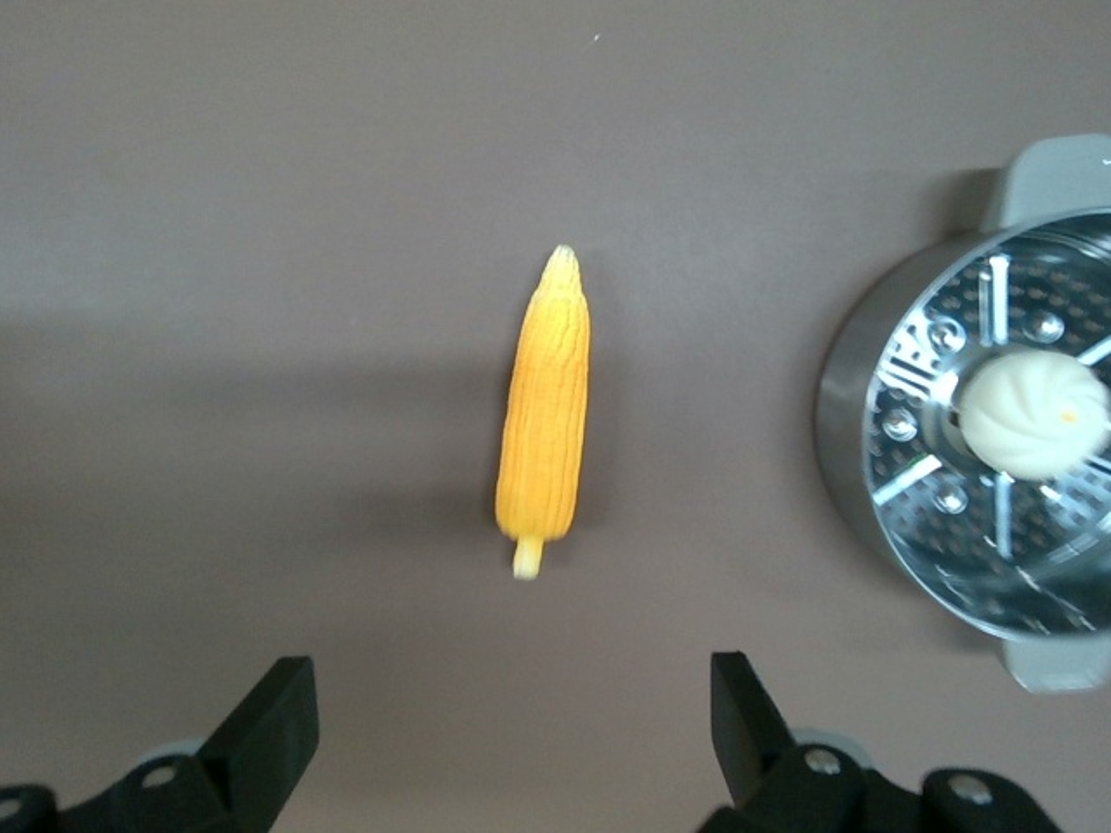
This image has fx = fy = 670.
I'm about to grab the corn. How wide is it, in inches? Reply in plain English.

Something like 1.8 in.

Can u tell how long the corn is
[inches] Reply in plain English.

I'd say 8.4 in.

